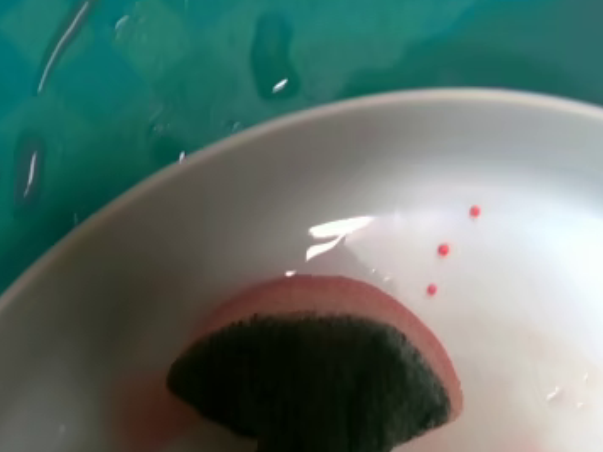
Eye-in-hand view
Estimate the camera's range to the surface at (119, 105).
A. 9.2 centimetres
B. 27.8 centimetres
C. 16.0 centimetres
A
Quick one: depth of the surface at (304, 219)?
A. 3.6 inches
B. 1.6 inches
A
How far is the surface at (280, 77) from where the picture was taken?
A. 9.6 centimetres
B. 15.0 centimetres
A
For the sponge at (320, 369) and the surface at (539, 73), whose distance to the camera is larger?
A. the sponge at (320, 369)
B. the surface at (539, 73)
B
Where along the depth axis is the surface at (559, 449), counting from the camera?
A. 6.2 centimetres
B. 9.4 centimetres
B
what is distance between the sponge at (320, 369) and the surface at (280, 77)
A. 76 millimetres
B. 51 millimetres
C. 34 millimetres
B
